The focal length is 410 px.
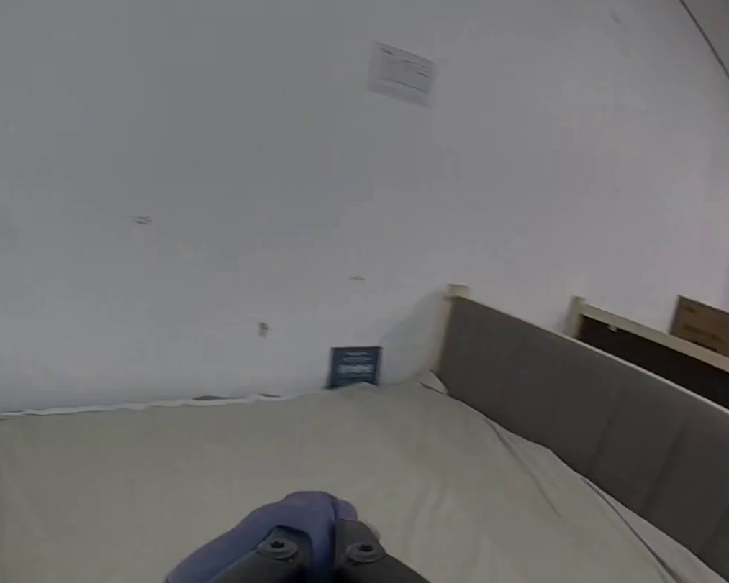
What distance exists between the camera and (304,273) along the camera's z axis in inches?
46.58

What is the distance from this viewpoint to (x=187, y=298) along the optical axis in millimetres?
992

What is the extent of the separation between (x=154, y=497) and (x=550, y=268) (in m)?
1.732

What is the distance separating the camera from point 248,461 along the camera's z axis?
73.2cm

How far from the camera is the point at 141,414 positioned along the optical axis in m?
0.822

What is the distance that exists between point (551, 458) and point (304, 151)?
1.006 metres

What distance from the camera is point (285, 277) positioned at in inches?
45.39

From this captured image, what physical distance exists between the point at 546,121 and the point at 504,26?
41.2 centimetres

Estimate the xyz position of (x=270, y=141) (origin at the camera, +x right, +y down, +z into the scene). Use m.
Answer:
(-0.241, -0.406, 1.035)

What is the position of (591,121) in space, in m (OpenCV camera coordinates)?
(0.996, -0.769, 1.553)

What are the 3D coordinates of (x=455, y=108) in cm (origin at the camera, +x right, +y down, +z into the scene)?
(31.8, -63.4, 131.4)

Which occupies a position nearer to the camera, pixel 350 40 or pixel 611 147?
pixel 350 40

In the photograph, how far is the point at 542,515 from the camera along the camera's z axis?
65.7 cm

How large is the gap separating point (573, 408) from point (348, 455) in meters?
0.496

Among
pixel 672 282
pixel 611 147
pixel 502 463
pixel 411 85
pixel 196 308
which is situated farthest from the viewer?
pixel 672 282

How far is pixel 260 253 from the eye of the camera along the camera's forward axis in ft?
3.578

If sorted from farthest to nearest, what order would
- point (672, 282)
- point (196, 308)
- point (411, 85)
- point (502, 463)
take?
point (672, 282), point (411, 85), point (196, 308), point (502, 463)

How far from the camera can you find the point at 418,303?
4.783 feet

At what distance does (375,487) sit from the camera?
0.709 m

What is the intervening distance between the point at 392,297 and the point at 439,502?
79.4cm

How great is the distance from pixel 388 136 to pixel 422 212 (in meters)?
0.280

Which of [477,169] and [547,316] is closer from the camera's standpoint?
[477,169]
